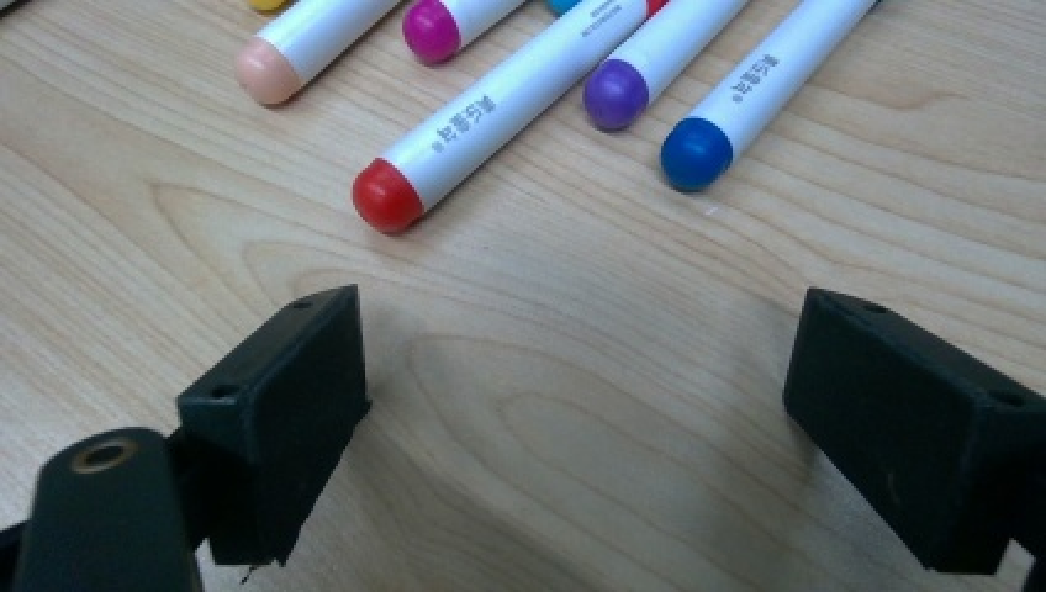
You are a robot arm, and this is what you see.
1. If you covered the right half of this photo with your hand, would most of the blue cap at pixel x=694, y=149 still be visible?
no
2. Viewed in portrait after a clockwise quarter-turn, does the dark-blue-capped white marker at pixel x=721, y=129 lie toward the top or bottom?
bottom
3. If only the right half of the picture were kept, would the blue cap at pixel x=694, y=149 be cropped out?
no
